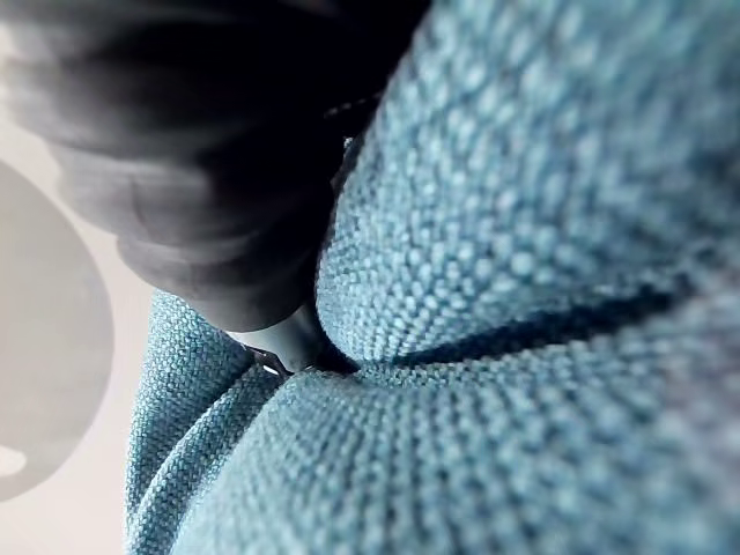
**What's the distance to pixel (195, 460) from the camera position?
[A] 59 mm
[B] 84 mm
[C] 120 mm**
B

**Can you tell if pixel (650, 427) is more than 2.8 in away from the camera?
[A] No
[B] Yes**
A

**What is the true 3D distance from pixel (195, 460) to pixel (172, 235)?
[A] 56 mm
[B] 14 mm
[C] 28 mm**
A

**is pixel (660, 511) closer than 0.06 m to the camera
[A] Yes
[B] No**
A

